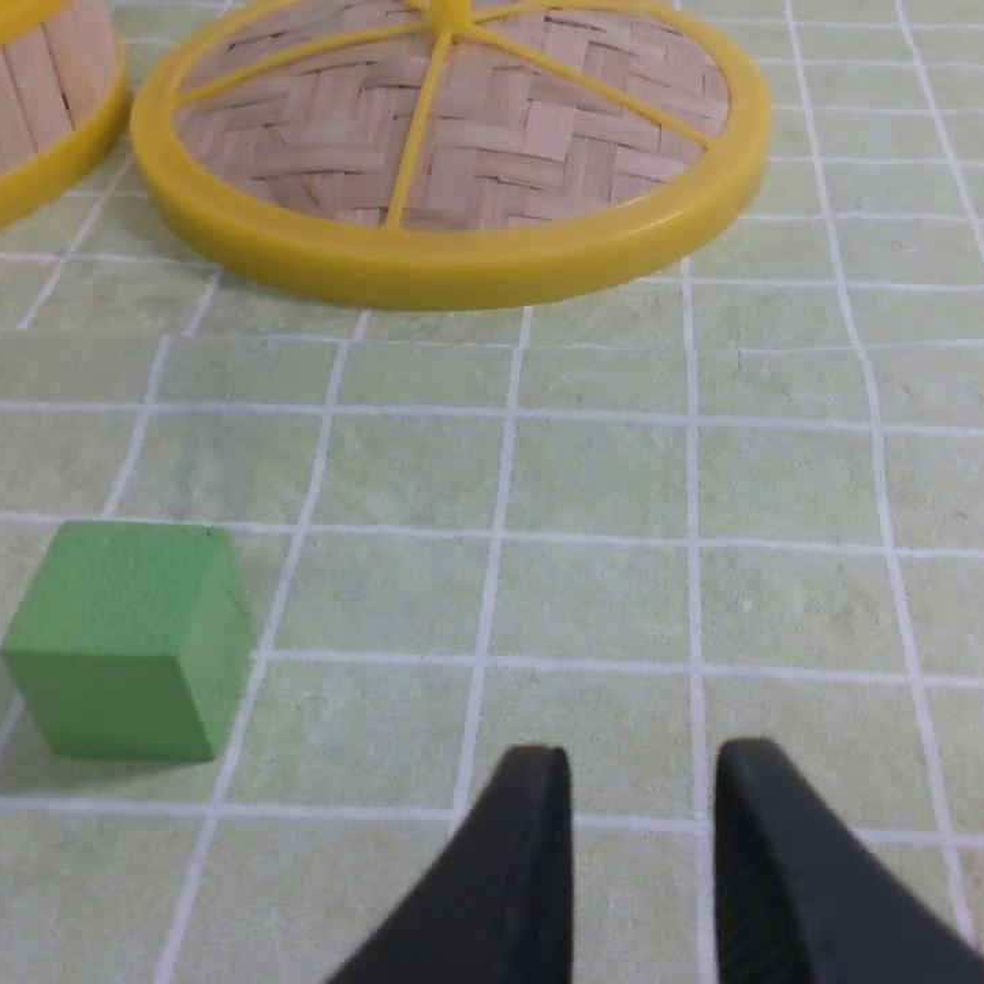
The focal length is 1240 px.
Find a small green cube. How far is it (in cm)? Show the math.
Pixel: (126, 634)
Edge pixels: (5, 635), (255, 648)
Apparent size = √((255 - 5)² + (648 - 635)²) = 250 px
Physical size ≈ 5.2 cm
Distance = focal length × physical size / apparent size = 1240 × 5.2 / 250 = 25.8 cm
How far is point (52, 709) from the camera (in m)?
0.245
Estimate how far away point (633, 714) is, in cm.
26.5
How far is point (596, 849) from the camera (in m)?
0.242
